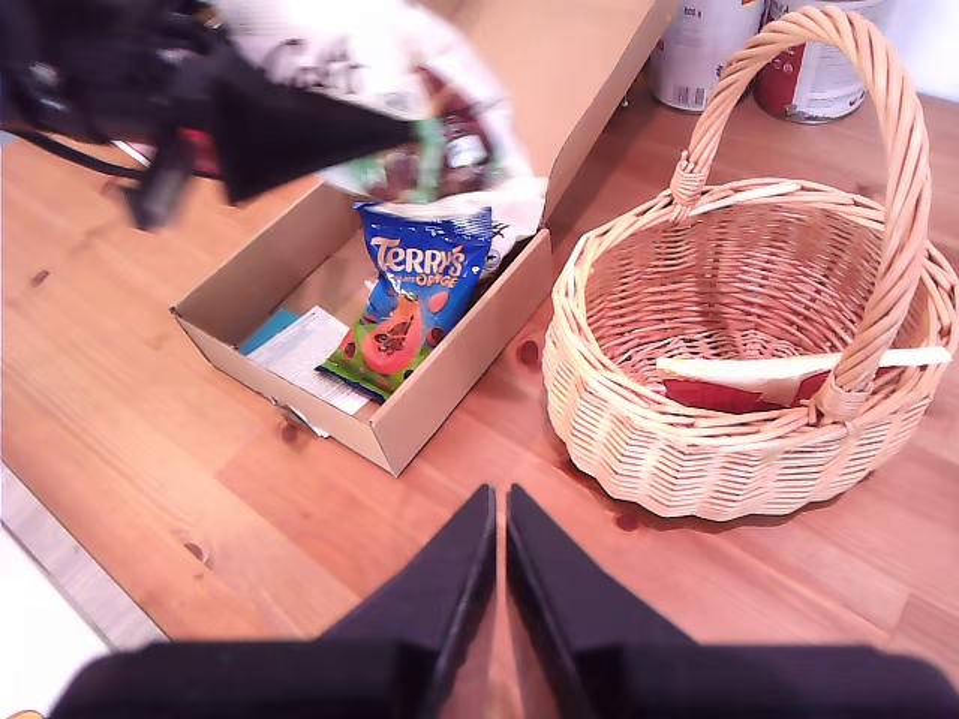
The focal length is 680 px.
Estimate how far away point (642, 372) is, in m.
0.477
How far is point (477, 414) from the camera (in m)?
0.486
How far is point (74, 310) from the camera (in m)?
0.604
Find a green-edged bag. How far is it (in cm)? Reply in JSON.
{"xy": [387, 345], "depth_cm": 49.1}
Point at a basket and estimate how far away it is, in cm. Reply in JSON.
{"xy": [705, 435], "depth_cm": 32.0}
